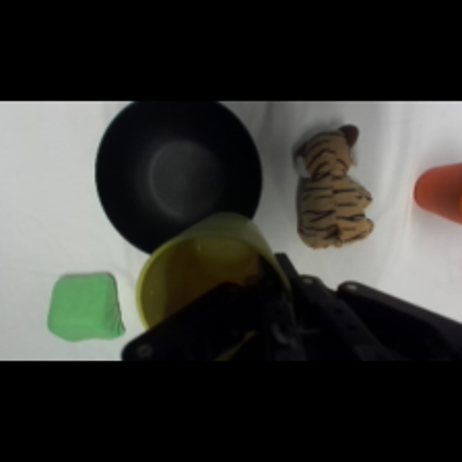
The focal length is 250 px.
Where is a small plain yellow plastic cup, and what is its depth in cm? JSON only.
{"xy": [223, 248], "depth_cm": 19.7}
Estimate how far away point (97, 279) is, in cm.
34.0
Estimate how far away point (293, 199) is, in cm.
33.5
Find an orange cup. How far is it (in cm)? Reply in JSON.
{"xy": [438, 190], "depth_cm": 29.0}
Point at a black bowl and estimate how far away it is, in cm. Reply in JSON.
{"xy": [163, 168], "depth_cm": 31.8}
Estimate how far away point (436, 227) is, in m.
0.347
